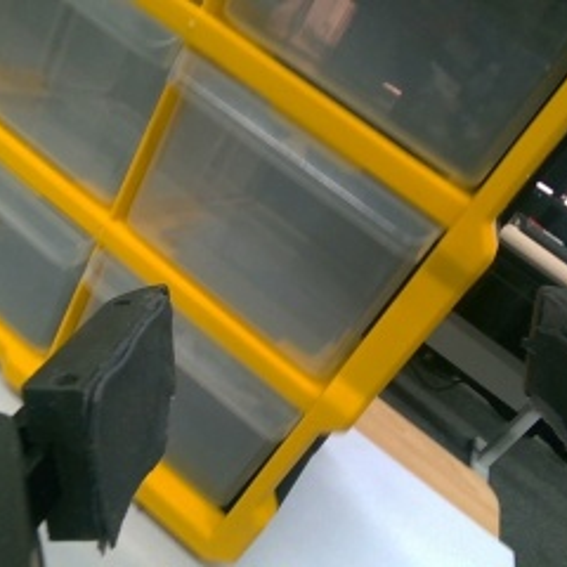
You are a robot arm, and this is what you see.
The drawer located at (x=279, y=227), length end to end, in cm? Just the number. 11.0
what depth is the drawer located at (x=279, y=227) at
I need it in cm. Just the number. 19.9
